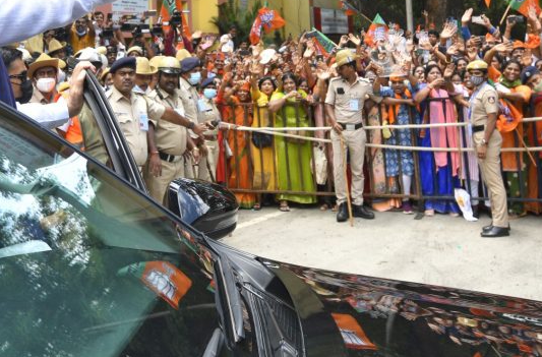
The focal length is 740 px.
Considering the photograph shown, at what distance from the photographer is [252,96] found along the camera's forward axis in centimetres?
982

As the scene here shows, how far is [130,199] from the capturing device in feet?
6.48

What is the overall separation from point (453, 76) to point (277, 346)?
24.6ft

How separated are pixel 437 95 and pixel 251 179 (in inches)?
107

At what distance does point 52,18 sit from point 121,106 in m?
4.46

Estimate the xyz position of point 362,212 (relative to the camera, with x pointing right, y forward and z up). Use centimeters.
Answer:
(110, 890, -40)

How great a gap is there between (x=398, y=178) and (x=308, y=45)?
354 cm

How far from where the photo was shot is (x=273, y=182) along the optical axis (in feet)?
32.0

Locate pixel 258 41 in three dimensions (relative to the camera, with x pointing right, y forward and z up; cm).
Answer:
(-25, 1510, 283)

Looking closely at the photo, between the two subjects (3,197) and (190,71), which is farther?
(190,71)

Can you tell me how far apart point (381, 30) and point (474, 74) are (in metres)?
4.01

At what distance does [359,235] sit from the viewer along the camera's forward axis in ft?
26.5

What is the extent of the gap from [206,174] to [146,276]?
25.0 feet

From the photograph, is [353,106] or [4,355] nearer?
[4,355]

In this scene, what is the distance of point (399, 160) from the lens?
899cm

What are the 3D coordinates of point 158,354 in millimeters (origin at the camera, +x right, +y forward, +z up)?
(-205, 1345, -319)

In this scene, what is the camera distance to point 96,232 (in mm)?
1718

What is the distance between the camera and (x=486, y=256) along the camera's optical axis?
6.97 m

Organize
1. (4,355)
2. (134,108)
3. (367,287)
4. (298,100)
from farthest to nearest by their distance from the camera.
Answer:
(298,100), (134,108), (367,287), (4,355)

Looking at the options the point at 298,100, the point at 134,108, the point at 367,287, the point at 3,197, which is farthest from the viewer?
the point at 298,100

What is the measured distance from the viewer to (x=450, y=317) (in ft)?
6.08

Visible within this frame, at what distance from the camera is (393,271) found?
6.66 meters

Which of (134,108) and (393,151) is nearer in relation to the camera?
(134,108)
